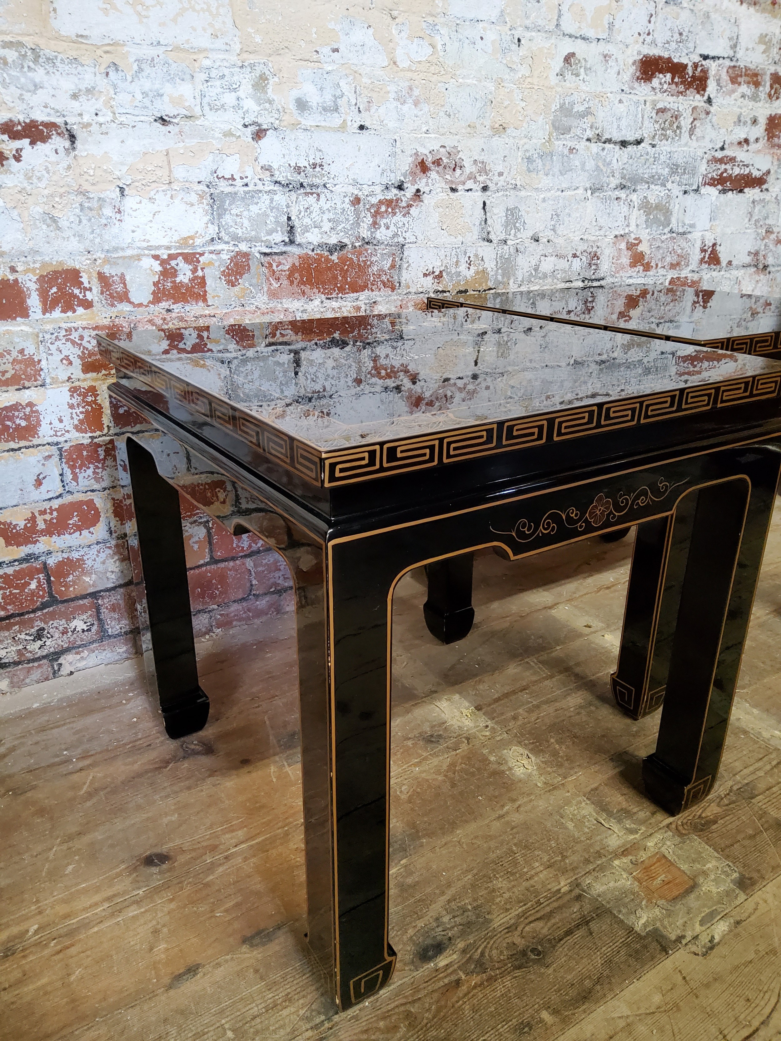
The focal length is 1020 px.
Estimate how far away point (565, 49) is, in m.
1.747
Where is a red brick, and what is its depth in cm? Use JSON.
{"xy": [330, 273], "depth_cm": 160.5}
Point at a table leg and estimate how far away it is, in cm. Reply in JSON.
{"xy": [349, 775], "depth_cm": 95.1}
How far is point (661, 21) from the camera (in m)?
1.858
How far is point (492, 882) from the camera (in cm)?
117.8
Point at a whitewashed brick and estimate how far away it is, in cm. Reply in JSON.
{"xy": [326, 157], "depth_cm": 153.6}
